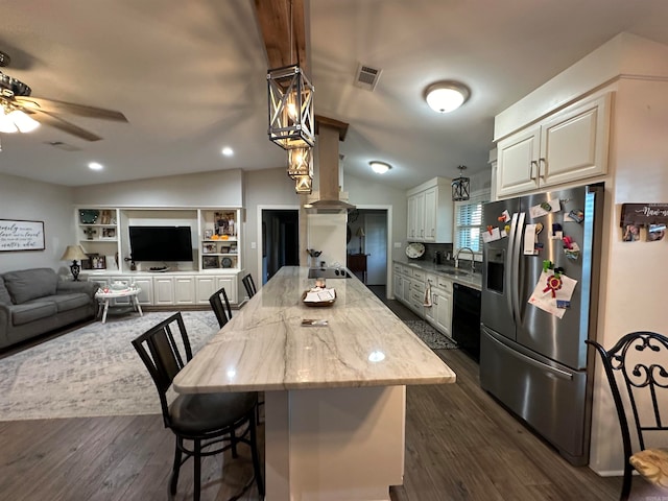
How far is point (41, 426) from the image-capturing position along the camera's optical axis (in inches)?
87.6

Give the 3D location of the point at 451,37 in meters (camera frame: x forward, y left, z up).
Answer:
(1.89, -0.74, 1.34)

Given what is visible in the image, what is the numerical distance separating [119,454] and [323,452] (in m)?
1.46

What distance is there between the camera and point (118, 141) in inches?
143

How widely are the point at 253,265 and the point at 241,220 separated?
948mm

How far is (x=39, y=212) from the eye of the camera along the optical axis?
15.6ft

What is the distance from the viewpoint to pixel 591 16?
1512 millimetres

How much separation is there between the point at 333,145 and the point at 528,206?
244 centimetres

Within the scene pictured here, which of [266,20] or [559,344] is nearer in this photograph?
[266,20]

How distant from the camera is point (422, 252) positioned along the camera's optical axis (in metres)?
6.12

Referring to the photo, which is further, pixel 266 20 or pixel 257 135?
pixel 257 135

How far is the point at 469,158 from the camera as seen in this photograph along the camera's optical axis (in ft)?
12.9

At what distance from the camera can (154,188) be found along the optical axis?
216 inches

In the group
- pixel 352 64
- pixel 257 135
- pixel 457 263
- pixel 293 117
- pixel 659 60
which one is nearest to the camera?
pixel 293 117

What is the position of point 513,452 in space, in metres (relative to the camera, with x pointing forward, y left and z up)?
(1.95, -1.16, -1.31)

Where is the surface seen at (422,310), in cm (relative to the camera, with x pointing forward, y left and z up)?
(491, -144, -98)

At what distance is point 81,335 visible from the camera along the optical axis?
4.15 meters

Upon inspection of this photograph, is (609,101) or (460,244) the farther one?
(460,244)

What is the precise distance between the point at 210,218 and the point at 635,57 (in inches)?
232

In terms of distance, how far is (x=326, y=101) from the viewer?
321 centimetres

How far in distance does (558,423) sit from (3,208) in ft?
22.0

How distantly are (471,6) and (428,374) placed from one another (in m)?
1.89

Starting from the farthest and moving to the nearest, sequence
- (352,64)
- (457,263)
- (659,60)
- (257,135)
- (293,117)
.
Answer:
1. (457,263)
2. (257,135)
3. (352,64)
4. (659,60)
5. (293,117)
